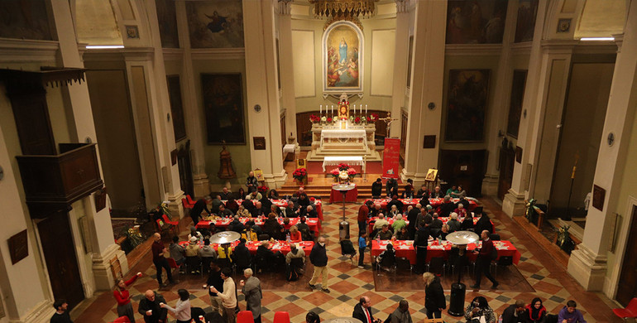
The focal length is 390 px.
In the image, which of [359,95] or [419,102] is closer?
[419,102]

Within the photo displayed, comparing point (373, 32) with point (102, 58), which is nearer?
point (102, 58)

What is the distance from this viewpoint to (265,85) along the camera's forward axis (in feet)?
49.8

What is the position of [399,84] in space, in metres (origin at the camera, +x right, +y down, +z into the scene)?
(4.08, -3.83, 19.38)

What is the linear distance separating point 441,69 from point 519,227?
6.39 metres

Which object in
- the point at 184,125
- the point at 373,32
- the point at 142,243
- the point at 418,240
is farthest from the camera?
the point at 373,32

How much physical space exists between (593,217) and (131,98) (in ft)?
44.6

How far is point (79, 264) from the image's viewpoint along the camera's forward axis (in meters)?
8.98

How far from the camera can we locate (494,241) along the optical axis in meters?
10.2

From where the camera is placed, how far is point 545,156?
41.7ft

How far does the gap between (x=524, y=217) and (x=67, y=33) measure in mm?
14225

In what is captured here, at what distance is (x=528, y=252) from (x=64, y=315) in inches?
450

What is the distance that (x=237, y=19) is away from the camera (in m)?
14.8

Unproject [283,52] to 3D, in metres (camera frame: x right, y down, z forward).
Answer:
(-1.72, -5.32, 18.95)

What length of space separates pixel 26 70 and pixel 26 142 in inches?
53.8

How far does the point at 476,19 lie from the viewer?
1458 cm

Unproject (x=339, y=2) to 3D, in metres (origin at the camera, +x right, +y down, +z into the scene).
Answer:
(0.96, -7.23, 17.67)

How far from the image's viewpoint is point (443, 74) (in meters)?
15.2

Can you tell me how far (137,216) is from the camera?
13.3m

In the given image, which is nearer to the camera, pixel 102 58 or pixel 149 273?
pixel 149 273

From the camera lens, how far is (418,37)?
582 inches

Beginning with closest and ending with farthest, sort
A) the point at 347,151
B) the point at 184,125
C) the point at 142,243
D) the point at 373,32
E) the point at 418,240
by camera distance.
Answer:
the point at 418,240 < the point at 142,243 < the point at 184,125 < the point at 347,151 < the point at 373,32

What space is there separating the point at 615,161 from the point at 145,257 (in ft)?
40.3
